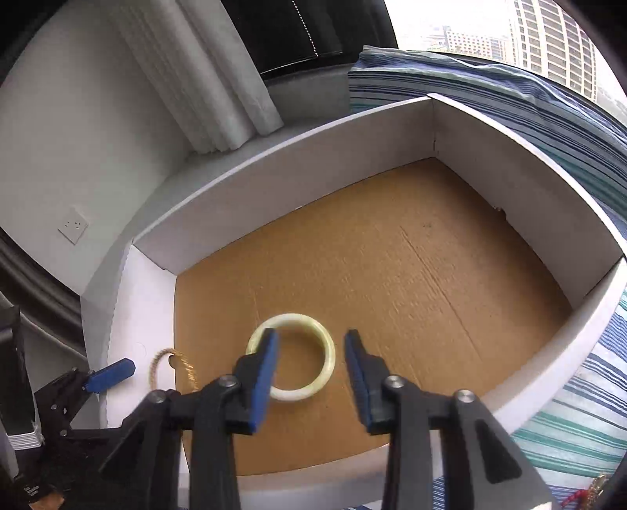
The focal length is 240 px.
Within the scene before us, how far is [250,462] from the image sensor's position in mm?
170

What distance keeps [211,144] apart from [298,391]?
67.6 centimetres

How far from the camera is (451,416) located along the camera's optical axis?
0.201 feet

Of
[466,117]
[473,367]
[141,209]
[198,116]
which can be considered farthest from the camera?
[141,209]

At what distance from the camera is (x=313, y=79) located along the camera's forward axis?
408mm

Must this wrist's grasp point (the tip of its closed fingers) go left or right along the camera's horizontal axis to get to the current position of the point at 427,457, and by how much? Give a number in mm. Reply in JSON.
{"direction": "right", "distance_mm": 29}

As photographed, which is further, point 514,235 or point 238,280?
point 238,280

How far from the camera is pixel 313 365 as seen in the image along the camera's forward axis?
0.207 metres

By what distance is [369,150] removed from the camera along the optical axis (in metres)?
0.282

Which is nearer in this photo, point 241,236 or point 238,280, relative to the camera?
point 238,280

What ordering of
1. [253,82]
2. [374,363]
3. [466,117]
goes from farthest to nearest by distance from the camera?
1. [253,82]
2. [466,117]
3. [374,363]

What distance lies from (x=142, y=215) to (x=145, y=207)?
44 millimetres

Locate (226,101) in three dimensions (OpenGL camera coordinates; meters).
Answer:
(-0.205, 0.416, -0.459)

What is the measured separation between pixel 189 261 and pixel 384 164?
1.049ft

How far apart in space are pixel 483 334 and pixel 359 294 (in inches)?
4.97

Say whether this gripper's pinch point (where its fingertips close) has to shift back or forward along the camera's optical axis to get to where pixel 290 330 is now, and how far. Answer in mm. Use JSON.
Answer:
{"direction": "forward", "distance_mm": 102}

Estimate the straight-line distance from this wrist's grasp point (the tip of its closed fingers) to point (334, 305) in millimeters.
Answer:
107

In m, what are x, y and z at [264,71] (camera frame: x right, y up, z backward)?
(-0.147, 0.644, -0.572)

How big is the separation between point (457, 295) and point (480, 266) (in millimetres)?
44

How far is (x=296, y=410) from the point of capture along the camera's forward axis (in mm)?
189

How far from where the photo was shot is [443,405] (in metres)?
0.067

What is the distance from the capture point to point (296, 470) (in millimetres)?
156

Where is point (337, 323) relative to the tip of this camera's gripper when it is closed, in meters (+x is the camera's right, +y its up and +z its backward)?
(0.024, -0.013, -0.093)

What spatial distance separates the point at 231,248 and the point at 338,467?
0.297 meters

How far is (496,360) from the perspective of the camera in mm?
148

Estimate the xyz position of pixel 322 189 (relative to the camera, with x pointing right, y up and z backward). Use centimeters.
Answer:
(1.6, 11.1, -31.4)
